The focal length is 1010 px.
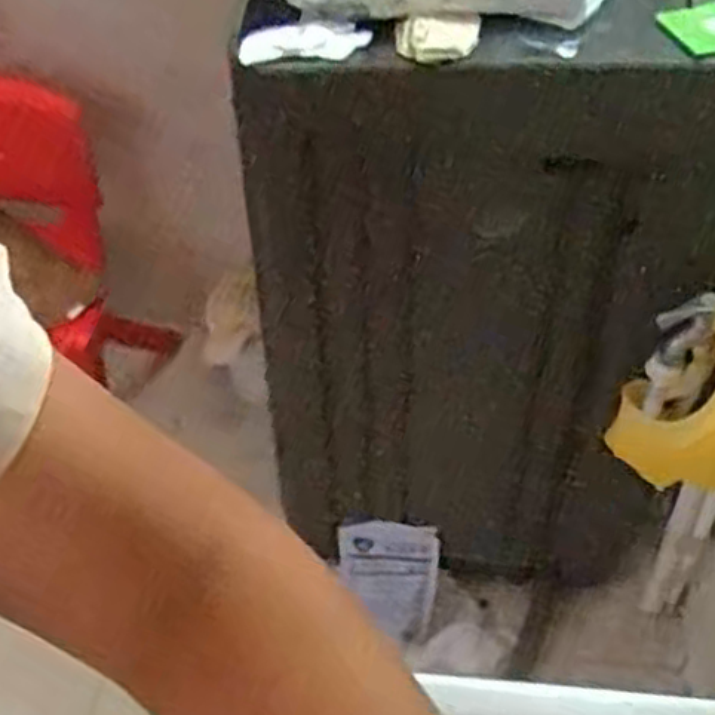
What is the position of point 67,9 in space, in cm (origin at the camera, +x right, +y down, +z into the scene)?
(-37.4, -45.0, 134.9)

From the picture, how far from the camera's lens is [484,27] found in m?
0.854

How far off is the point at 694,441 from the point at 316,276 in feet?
1.413

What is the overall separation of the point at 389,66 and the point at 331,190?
16.3cm

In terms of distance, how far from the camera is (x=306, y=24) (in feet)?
2.849

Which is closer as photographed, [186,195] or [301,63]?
[301,63]

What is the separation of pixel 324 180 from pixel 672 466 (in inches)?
18.29

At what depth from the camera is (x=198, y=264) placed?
5.063 feet

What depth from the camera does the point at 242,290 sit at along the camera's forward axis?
5.067ft

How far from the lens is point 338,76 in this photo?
0.899 m

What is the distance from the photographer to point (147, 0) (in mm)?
1321

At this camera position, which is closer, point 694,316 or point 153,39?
point 694,316

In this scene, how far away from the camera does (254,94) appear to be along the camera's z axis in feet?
3.084

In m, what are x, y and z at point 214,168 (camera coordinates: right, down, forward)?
(-0.200, -0.266, 1.446)

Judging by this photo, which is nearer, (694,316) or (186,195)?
(694,316)

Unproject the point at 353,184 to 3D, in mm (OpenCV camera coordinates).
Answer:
(-3, -167, 986)

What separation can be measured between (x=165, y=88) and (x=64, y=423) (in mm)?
1189

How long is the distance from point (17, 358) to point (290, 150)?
29.29 inches

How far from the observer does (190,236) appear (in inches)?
59.48

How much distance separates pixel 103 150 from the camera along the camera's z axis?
1453mm

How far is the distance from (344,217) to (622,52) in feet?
1.032
